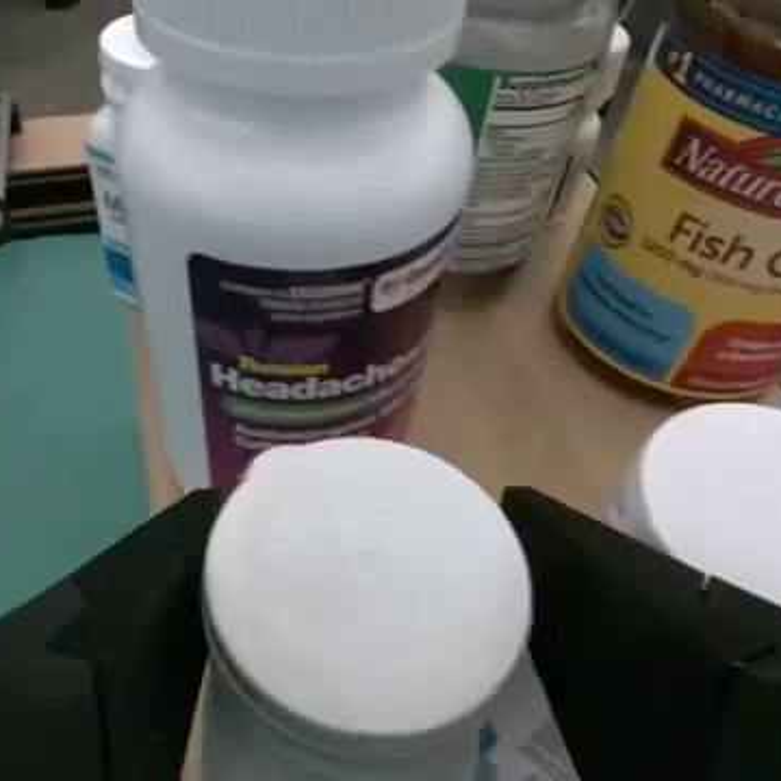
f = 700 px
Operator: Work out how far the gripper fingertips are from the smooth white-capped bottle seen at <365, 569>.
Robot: About 1.0in from the smooth white-capped bottle seen at <365, 569>.
